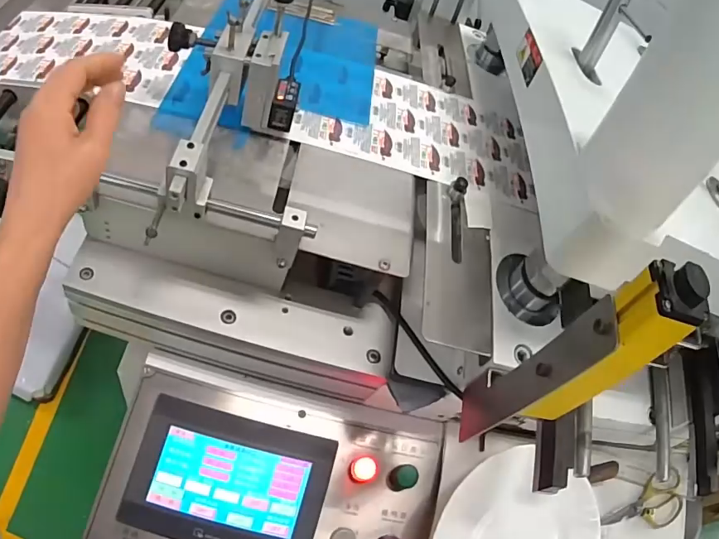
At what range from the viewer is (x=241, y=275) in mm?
501

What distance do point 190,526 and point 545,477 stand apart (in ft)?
1.162

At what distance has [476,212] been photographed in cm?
54.3

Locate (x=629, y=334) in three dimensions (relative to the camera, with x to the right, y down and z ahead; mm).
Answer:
(175, 43, 290)

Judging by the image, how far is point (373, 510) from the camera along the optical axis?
0.525 metres

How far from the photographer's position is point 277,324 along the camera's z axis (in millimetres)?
500

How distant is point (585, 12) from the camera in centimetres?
65.7

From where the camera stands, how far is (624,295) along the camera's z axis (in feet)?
0.973

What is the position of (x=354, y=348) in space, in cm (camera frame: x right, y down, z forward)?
(-0.4, 7.9, 51.6)

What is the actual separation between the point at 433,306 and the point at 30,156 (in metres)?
0.354

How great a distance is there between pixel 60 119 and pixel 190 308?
251 millimetres

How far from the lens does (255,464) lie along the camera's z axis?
1.638ft

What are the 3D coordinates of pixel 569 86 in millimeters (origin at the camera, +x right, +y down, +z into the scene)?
(224, -171, 464)

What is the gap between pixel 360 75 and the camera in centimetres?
61.6

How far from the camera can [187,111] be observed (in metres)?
0.502

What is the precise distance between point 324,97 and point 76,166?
354 millimetres

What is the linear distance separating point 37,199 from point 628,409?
0.679 metres
